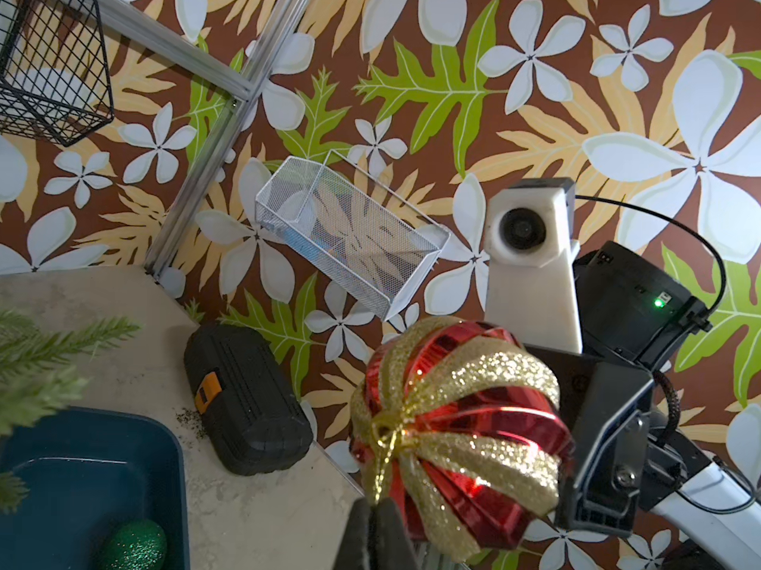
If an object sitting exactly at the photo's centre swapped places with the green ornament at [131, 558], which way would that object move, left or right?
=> Left.
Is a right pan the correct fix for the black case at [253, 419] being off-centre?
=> No.
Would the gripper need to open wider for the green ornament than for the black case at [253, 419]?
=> No.
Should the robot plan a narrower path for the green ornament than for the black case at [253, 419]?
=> Yes.
